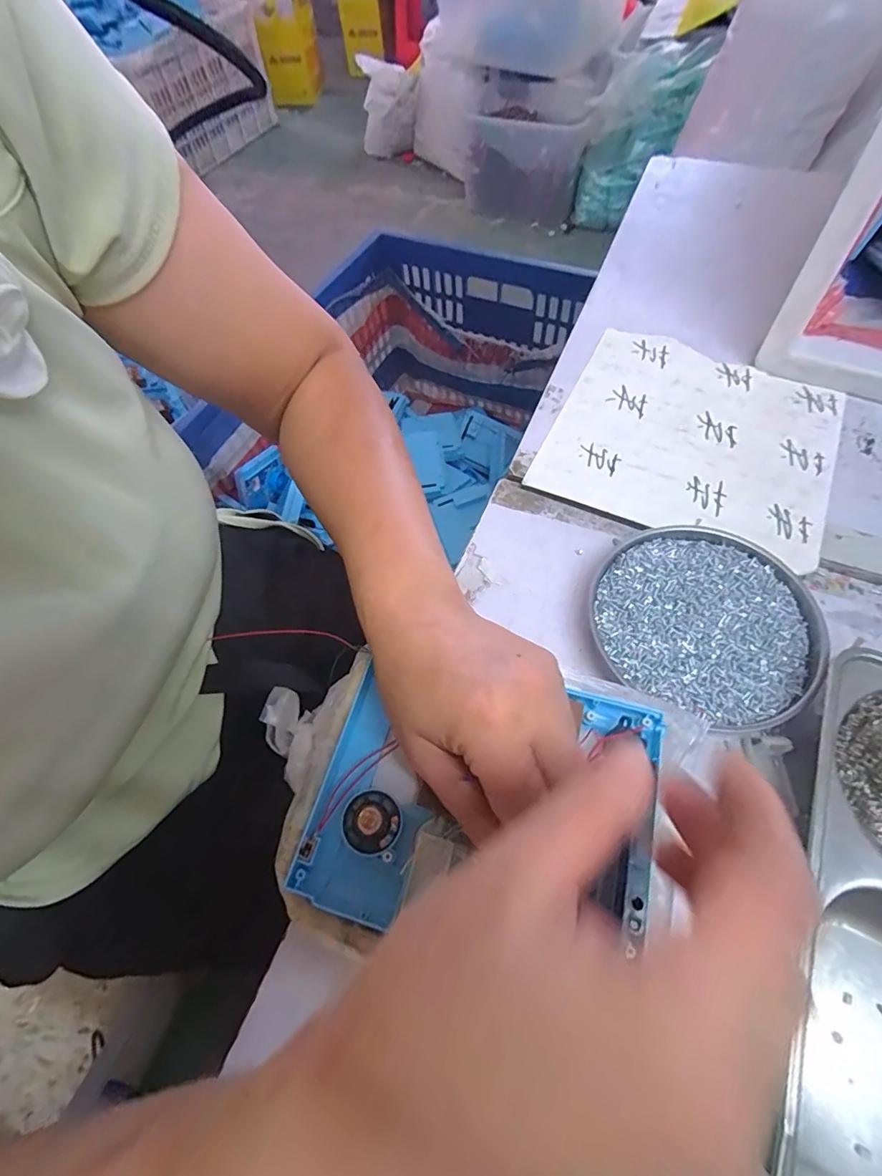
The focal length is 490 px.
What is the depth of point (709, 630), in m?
0.30
